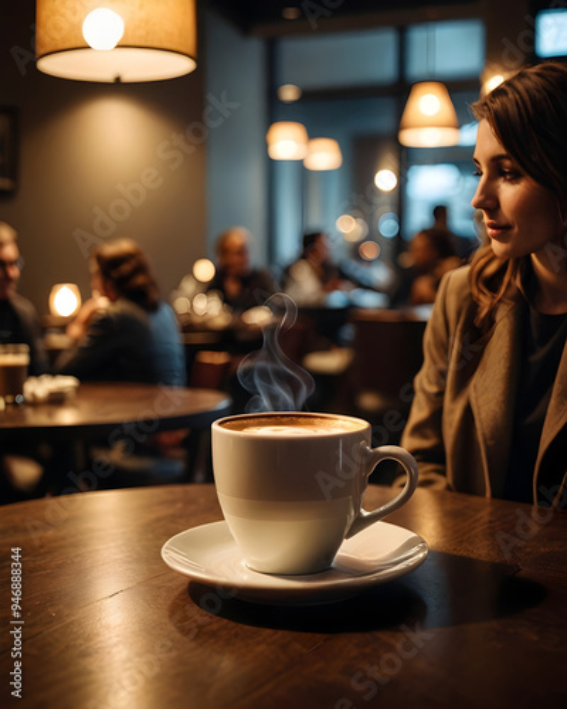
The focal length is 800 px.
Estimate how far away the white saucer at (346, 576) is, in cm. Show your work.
Edges: (161, 556), (425, 559)
Physical span ≈ 26.0 cm
Span in the image = √((425 − 161)² + (559 − 556)²) = 264 px
Depth = focal length × physical span ÷ span in the image = 800 × 26.0 ÷ 264 = 78.8 cm
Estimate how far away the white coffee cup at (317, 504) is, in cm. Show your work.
Edges: (214, 487), (416, 487)
Physical span ≈ 19.2 cm
Span in the image = 416 − 214 = 202 px
Depth = focal length × physical span ÷ span in the image = 800 × 19.2 ÷ 202 = 76.0 cm
